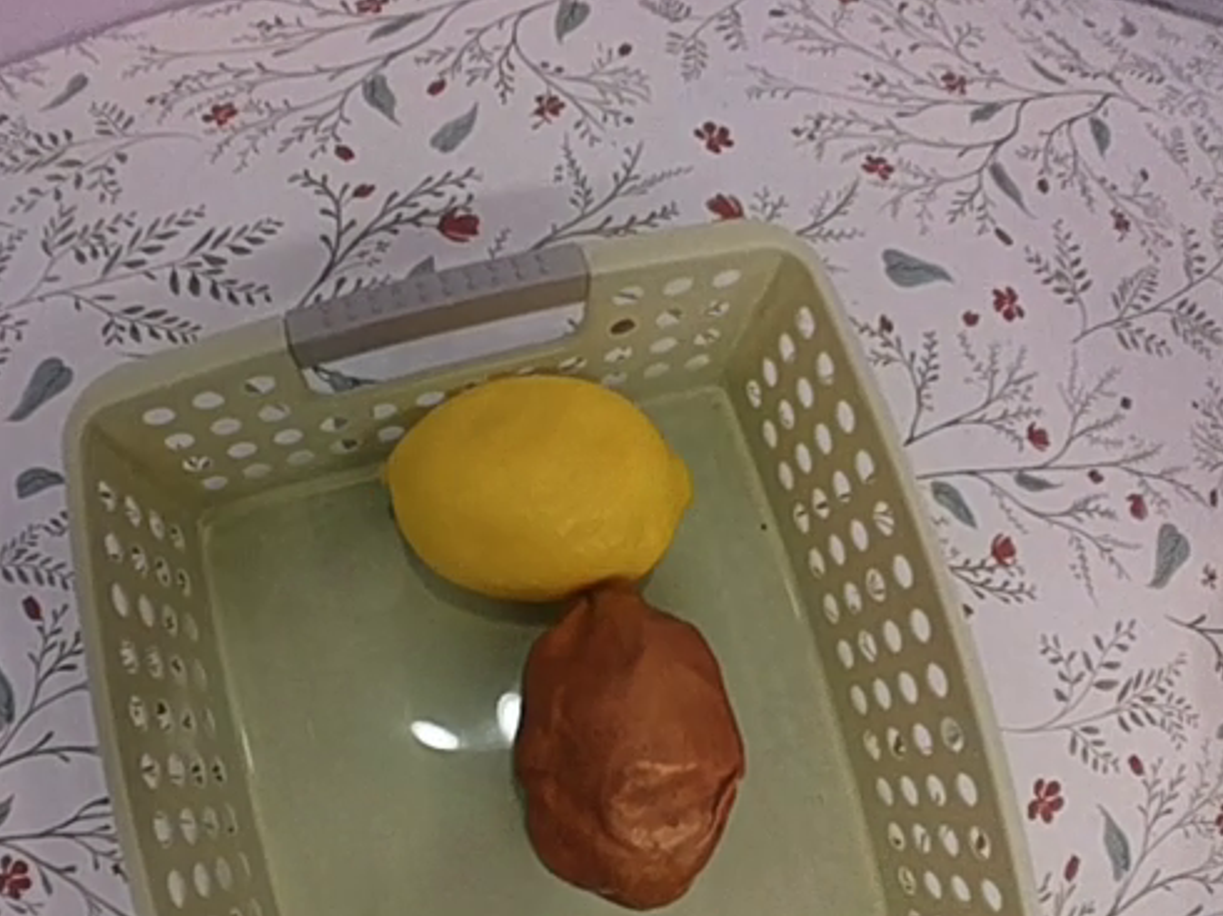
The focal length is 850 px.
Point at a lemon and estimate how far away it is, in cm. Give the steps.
Location: (540, 487)
Edges: (399, 520), (673, 454)
Apparent size = sqrt((673 - 399)^2 + (520 - 454)^2) = 282 px
True size ≈ 7.9 cm
Distance = focal length * true size / apparent size = 850 * 7.9 / 282 = 23.8 cm
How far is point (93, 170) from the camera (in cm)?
31.6
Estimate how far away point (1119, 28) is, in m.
0.352
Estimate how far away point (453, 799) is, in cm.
25.8
